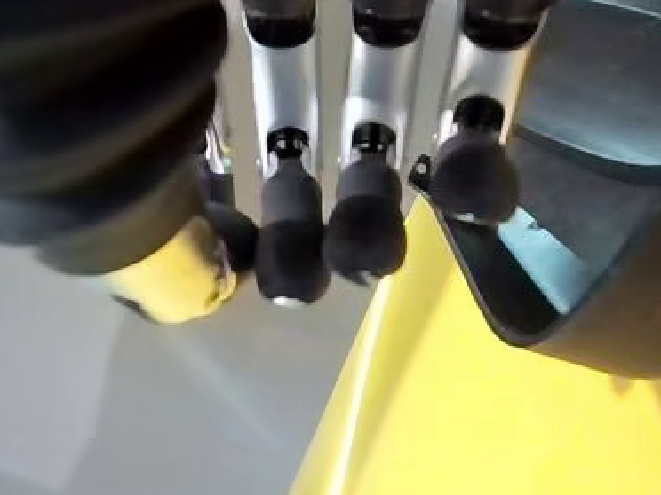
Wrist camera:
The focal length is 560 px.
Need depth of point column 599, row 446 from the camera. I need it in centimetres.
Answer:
20.2 centimetres
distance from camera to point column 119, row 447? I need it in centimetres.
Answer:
89.6 centimetres
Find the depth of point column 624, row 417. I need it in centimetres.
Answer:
19.6 centimetres
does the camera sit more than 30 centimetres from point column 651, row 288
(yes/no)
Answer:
No
